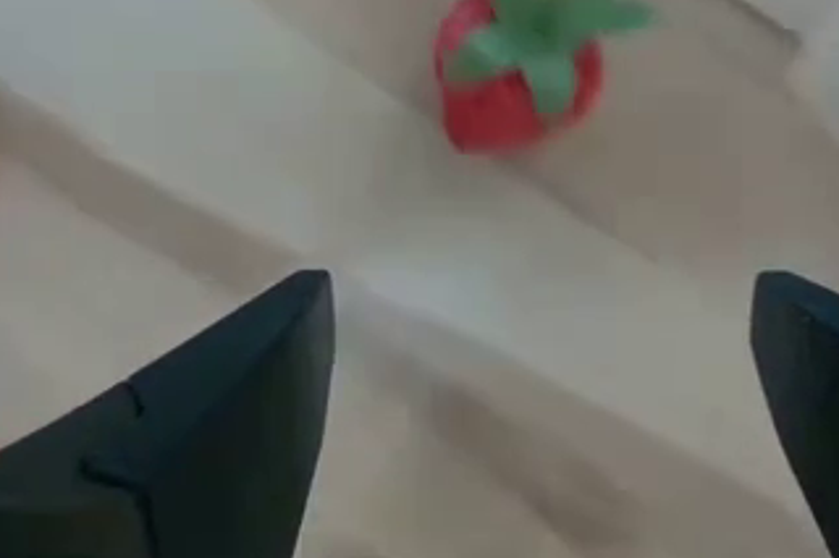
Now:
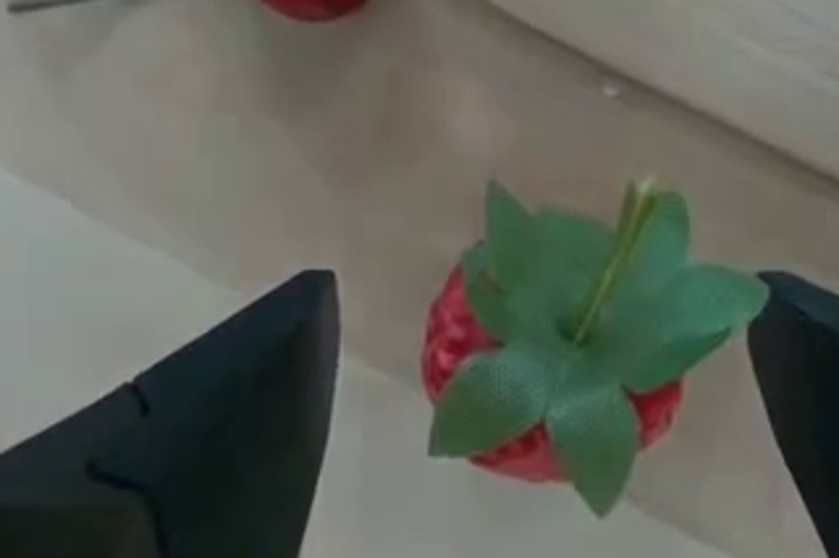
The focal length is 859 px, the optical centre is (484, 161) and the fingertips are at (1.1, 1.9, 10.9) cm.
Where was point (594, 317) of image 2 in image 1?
[554, 11]
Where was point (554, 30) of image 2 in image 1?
out of view
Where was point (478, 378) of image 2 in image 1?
[475, 44]
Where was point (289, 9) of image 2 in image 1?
out of view
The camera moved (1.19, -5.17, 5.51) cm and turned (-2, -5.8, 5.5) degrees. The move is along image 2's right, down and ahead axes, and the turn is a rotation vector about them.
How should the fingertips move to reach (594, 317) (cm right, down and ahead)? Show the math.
Same point in image 1: (554, 11)
Lens distortion: small
With the camera's turn undone = (554, 11) rotated by (2, 5.8, -5.5) degrees = (627, -33)
Parallax in y = -33 - 317 = -350 px
Pixels from centre = -33 - 161 = -194 px
Depth = (focal length * move down - pixels from centre * move ahead) / parallax = (859 * (-5.17) - (-194) * 5.51) / (-350) = (-4441.03 - (-1068.94)) / (-350) = -3372.09 / (-350) = 9.6 cm
Right of the camera = (x - centre x) * depth / focal length = (594 - 484) * 9.6 / 859 = 1.2 cm
Down from the camera = (y - centre y) * depth / focal length = (317 - 161) * 9.6 / 859 = 1.7 cm
Offset = (right, down, depth) - fingertips = (1.2, 1.7, 9.6) - (1.1, 1.9, 10.9) = (0.1, -0.2, -1.3) cm
Between the fingers? yes
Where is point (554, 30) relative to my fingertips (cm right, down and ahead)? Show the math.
Same point in image 1: out of view, so can't triangulate
Depth ≈ 11.7 cm
Right of the camera = (x - centre x) * depth / focal length = (554 - 484) * 11.7 / 859 = 1.0 cm
Down from the camera = (y - centre y) * depth / focal length = (30 - 161) * 11.7 / 859 = -1.8 cm
Offset = (right, down, depth) - fingertips = (1.0, -1.8, 11.7) - (1.1, 1.9, 10.9) = (-0.1, -3.7, 0.8) cm
Between the fingers? no
